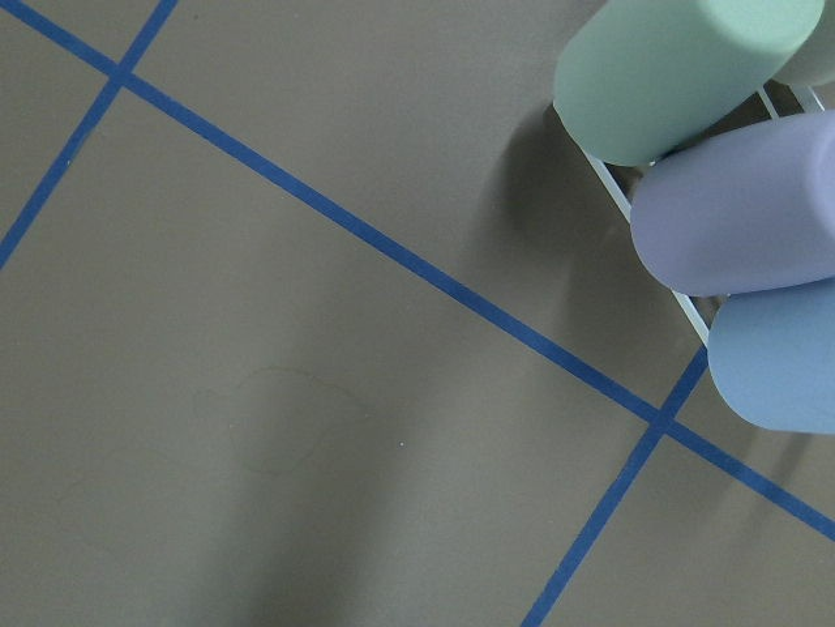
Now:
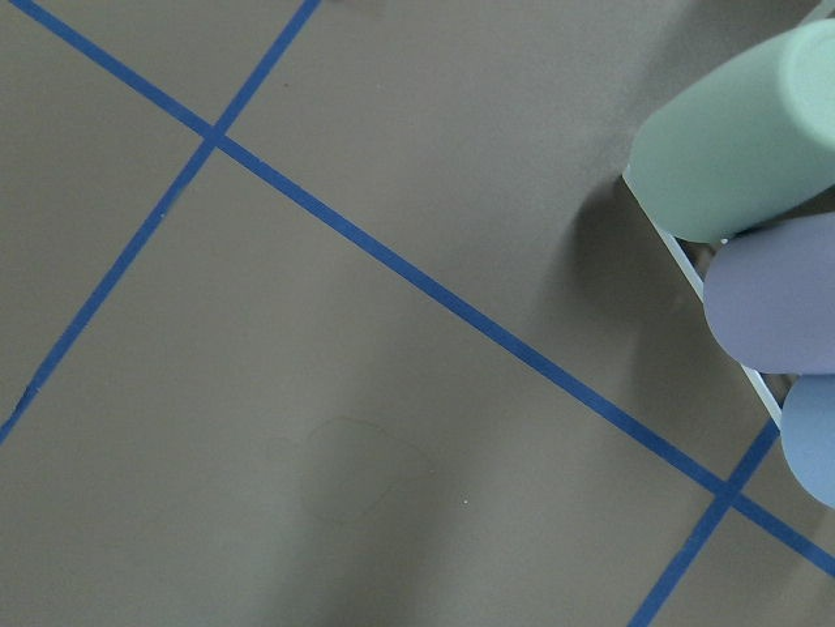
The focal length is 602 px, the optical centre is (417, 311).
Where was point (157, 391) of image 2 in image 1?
[75, 349]
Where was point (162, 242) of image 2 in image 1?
[70, 190]
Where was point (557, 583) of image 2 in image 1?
[497, 518]
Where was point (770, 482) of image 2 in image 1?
[702, 407]
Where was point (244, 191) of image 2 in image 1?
[156, 132]
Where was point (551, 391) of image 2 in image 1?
[485, 328]
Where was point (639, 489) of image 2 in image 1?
[576, 421]
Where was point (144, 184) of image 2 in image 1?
[46, 129]
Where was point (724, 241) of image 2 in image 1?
[652, 163]
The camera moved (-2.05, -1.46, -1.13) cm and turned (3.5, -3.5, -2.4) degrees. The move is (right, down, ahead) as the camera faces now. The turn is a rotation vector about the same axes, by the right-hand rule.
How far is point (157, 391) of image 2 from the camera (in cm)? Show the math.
Same point in image 1: (75, 349)
Lens distortion: small
Without the rotation = (75, 349) rotated by (-3.5, 3.5, 2.4) degrees = (119, 371)
Shift in x = 119 - 157 = -38 px
Pixels from centre = 119 - 417 = -298 px
Depth = (focal length × move right - pixels from centre × move ahead) / shift = (602 × (-2.05) - (-298) × (-1.13)) / (-38) = (-1234.1 - 336.74) / (-38) = -1570.84 / (-38) = 41.3 cm
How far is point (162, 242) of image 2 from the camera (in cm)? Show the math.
Same point in image 1: (70, 190)
Lens distortion: small
Without the rotation = (70, 190) rotated by (-3.5, 3.5, 2.4) degrees = (125, 218)
Shift in x = 125 - 162 = -37 px
Pixels from centre = 125 - 417 = -292 px
Depth = (focal length × move right - pixels from centre × move ahead) / shift = (602 × (-2.05) - (-292) × (-1.13)) / (-37) = (-1234.1 - 329.96) / (-37) = -1564.06 / (-37) = 42.3 cm
